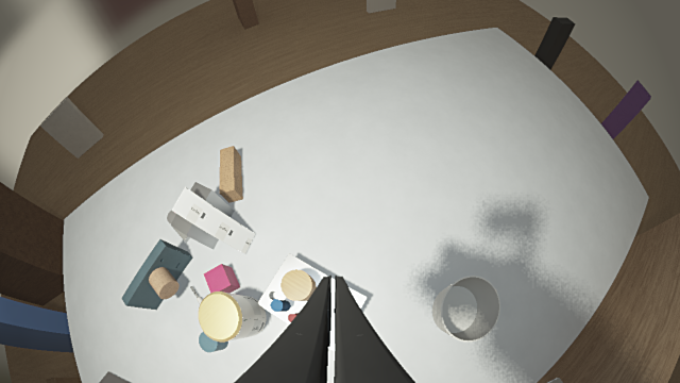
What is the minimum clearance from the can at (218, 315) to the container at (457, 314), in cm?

27.8cm.

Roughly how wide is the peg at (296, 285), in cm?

4.6cm.

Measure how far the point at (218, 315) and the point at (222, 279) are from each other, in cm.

9.6cm.

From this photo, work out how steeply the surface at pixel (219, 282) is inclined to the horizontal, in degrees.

1°.

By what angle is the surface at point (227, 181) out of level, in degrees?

1°.

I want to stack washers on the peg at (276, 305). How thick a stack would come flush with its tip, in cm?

4.7cm.

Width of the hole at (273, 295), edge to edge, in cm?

1.5cm.

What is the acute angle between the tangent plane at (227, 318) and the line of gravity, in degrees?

90°.

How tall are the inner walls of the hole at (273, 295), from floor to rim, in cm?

2.2cm.

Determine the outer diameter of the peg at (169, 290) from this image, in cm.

4.6cm.

